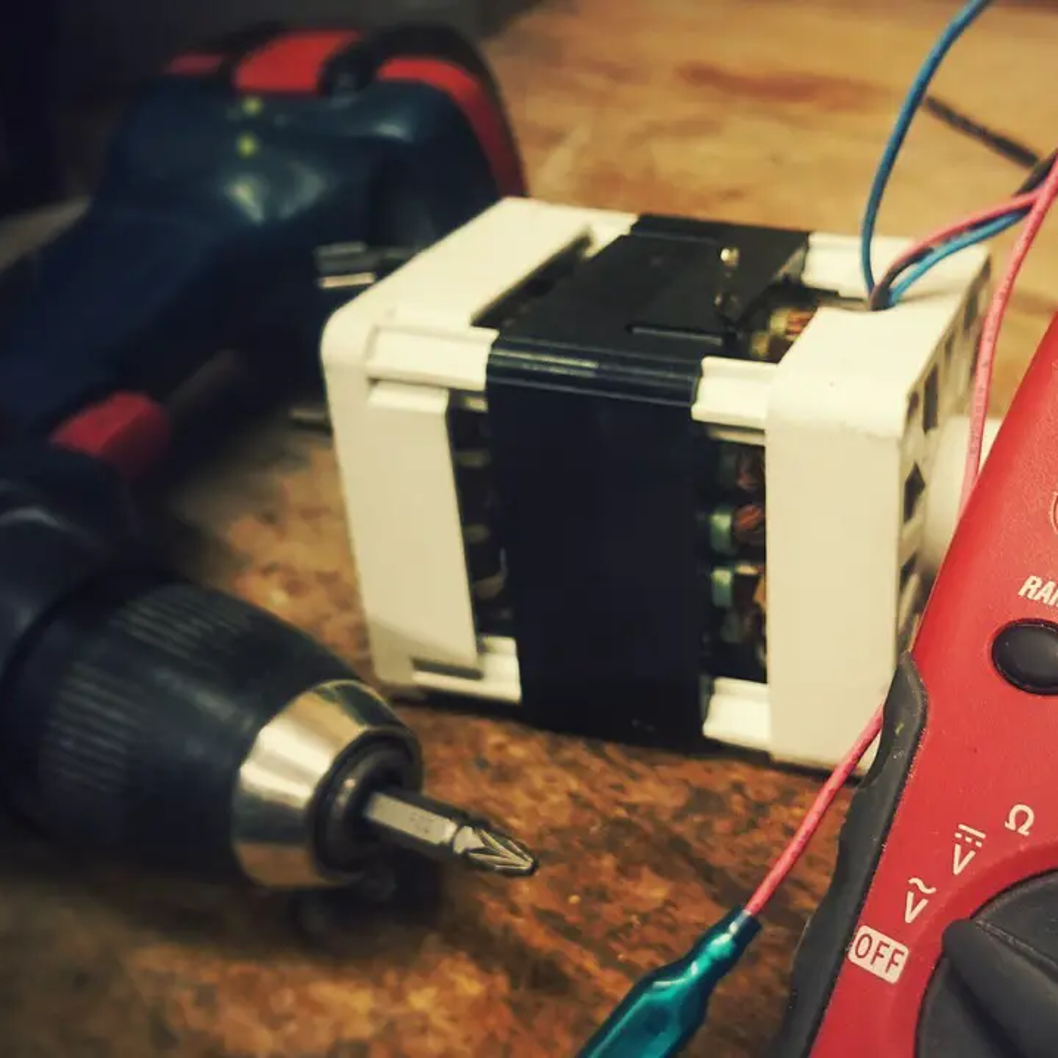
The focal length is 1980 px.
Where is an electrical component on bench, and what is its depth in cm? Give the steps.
Pixel: (651, 470)
Edge pixels: (335, 443), (951, 494)
Apparent size = √((951 - 335)² + (494 - 443)²) = 618 px
Physical size ≈ 8.8 cm
Depth = focal length × physical size / apparent size = 1980 × 8.8 / 618 = 28.2 cm
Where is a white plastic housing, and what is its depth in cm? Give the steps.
Pixel: (781, 409)
Edge pixels: (335, 432), (927, 500)
Apparent size = √((927 - 335)² + (500 - 432)²) = 596 px
Physical size ≈ 8.5 cm
Depth = focal length × physical size / apparent size = 1980 × 8.5 / 596 = 28.2 cm
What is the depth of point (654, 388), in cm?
27.0
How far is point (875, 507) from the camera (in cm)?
26.8
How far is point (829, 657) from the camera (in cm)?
28.0
